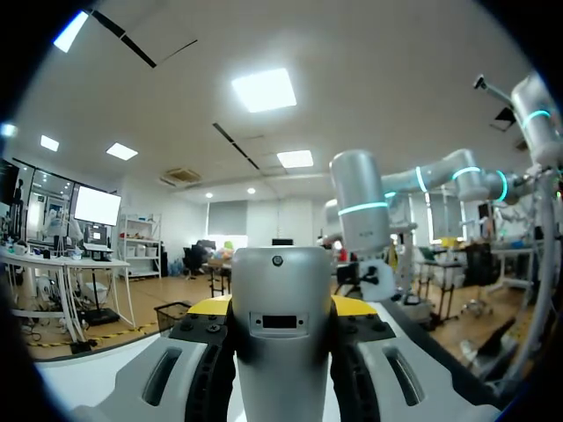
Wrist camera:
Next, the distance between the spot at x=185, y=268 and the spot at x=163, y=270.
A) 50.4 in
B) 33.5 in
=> B
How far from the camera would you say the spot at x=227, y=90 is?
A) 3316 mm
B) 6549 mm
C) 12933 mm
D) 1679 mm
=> D
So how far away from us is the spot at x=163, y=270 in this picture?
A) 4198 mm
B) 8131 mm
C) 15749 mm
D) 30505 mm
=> A
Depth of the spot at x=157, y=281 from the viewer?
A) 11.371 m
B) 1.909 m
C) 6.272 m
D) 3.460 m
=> D
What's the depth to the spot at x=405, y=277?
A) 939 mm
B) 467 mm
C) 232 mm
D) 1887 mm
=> D
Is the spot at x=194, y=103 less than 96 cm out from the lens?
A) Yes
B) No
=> B
